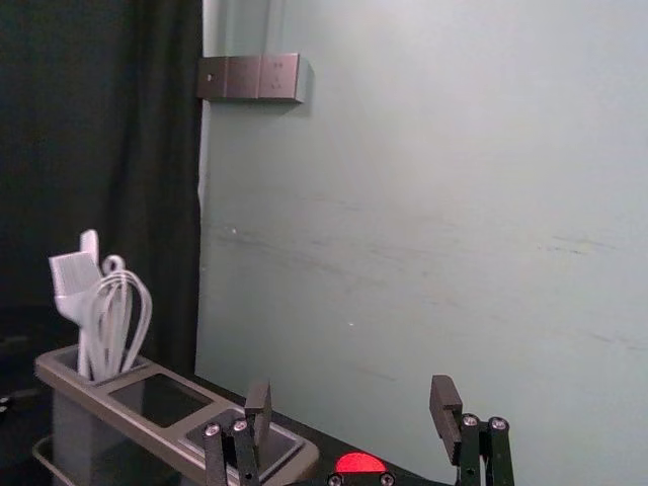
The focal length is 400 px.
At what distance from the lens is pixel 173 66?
0.883 meters

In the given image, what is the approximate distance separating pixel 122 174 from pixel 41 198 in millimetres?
160

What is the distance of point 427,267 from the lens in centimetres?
75.3

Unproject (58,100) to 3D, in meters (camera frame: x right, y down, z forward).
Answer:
(-0.503, -0.272, 0.750)

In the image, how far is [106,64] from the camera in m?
0.791

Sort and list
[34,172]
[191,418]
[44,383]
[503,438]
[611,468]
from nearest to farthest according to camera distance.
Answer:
[503,438] < [191,418] < [44,383] < [611,468] < [34,172]

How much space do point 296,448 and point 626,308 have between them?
616 mm

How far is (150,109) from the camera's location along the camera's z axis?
0.869 metres

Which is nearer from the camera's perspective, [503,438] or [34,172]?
[503,438]

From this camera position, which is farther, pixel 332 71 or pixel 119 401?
pixel 332 71

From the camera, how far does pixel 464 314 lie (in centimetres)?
73.2

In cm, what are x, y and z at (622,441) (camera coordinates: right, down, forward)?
(48.2, 32.0, 63.9)

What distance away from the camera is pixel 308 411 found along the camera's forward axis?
0.911 meters

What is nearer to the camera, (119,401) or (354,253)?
(119,401)

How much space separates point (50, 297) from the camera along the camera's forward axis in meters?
0.825

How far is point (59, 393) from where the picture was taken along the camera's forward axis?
1.040ft

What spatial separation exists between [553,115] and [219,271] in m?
0.773

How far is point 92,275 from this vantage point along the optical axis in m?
0.318

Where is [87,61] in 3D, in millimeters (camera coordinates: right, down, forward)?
(-459, -356, 769)

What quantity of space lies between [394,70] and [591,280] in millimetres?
500

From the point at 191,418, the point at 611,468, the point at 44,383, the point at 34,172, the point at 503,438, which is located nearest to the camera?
the point at 503,438

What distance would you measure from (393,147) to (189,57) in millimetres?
510

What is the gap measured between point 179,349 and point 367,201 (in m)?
0.602
